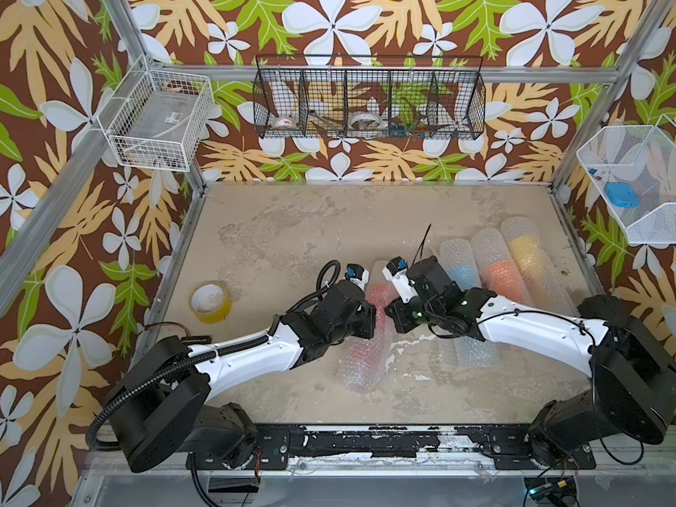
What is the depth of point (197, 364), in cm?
45.8
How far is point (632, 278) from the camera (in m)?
0.924
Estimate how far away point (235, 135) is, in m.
1.121
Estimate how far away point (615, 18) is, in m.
0.867
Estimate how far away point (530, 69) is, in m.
0.960
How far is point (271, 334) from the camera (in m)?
0.561
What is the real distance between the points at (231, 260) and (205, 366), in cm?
61.1
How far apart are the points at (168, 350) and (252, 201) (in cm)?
75.8
